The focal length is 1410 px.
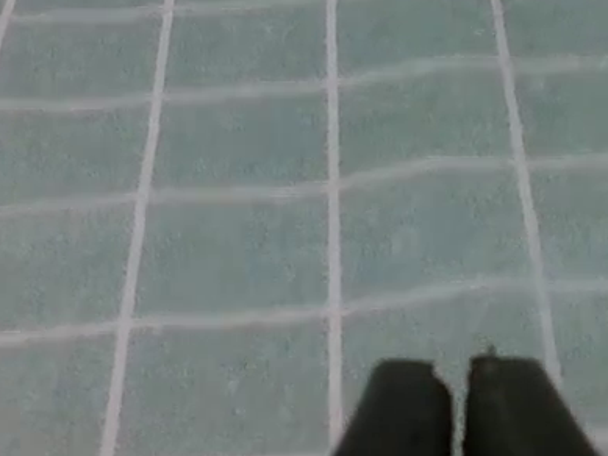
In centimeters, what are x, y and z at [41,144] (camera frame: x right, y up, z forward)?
(-6.8, 2.2, 37.5)

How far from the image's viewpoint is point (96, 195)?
0.358 meters

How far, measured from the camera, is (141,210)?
35.3 cm

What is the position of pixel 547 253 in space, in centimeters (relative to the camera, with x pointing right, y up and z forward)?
(5.7, -0.6, 32.7)

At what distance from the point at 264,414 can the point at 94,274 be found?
0.199 ft

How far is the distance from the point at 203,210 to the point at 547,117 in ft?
0.299

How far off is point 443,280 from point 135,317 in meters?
0.071

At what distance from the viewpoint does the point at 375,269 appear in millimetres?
330

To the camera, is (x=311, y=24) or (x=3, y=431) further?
(x=311, y=24)

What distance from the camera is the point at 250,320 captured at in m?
0.323

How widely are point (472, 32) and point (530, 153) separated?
0.174 feet

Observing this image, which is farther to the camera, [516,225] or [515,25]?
[515,25]

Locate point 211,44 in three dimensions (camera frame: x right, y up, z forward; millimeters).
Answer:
(-26, 52, 398)

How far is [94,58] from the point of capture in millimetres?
399

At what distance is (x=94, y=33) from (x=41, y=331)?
11.2 centimetres

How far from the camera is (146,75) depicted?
391mm

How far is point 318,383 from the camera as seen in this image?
309mm

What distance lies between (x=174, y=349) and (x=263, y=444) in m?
0.034

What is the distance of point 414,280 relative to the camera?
1.071 feet

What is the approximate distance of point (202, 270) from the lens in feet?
1.101
